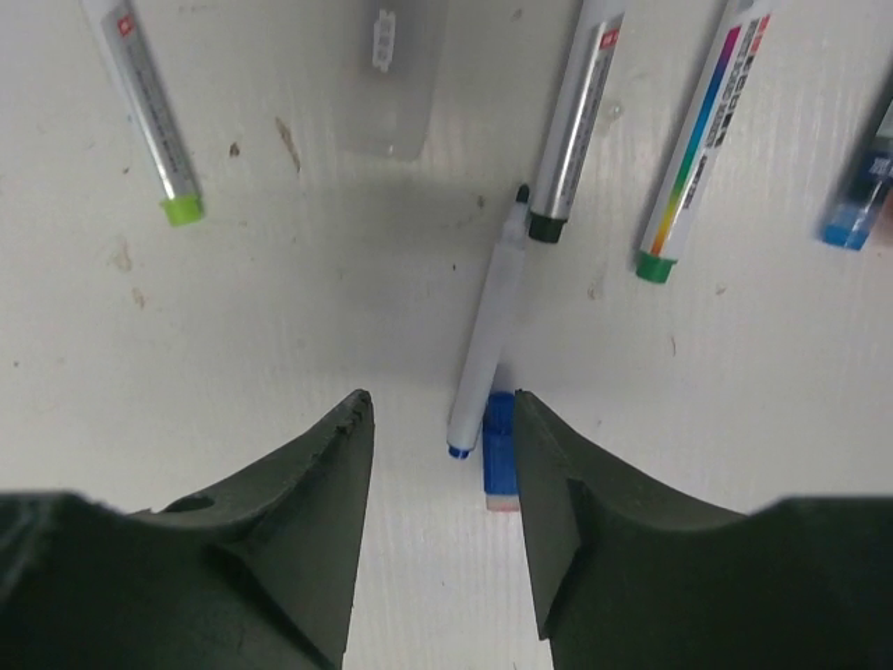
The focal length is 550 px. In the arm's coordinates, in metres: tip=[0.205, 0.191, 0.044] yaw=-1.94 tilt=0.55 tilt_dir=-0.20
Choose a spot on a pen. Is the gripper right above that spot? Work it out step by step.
Pen: at (596, 35)
Going straight down, the gripper lands at: (452, 367)
Offset right in the picture ≈ 0.036 m
Offset up in the picture ≈ 0.091 m
Picture right, in the arm's axes = (cos(yaw), sin(yaw)) = (cos(-1.94), sin(-1.94)) = (-0.361, -0.933)
Picture up, in the arm's axes = (-sin(yaw), cos(yaw)) = (0.933, -0.361)
Move = offset right × picture right + offset up × picture up = 0.036 × (-0.361, -0.933) + 0.091 × (0.933, -0.361) = (0.072, -0.066) m
New position = tip + move = (0.205, 0.191) + (0.072, -0.066) = (0.277, 0.125) m
Distance to move = √(0.072² + (-0.066)²) = 0.098 m
Lined up (within 0.02 m)? 0.098 ≥ 0.02, so no
